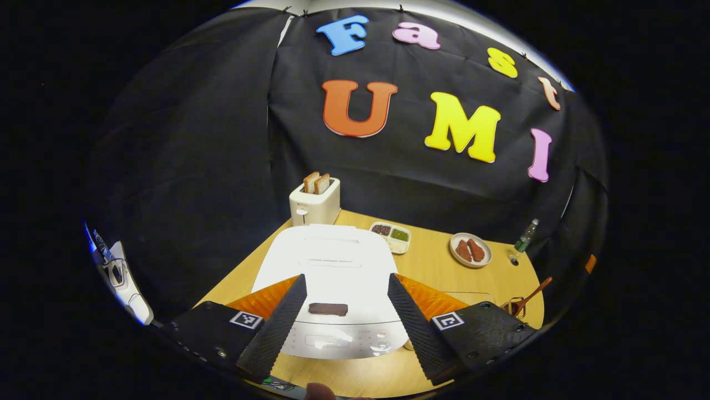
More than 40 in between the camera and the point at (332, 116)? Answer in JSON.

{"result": false}

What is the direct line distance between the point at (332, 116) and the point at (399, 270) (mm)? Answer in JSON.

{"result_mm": 705}

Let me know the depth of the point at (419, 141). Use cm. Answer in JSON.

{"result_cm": 65.1}

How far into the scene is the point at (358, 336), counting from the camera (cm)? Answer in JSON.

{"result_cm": 16.0}

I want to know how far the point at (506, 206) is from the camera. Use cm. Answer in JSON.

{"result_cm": 63.6}

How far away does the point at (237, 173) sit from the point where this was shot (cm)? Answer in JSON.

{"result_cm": 64.5}

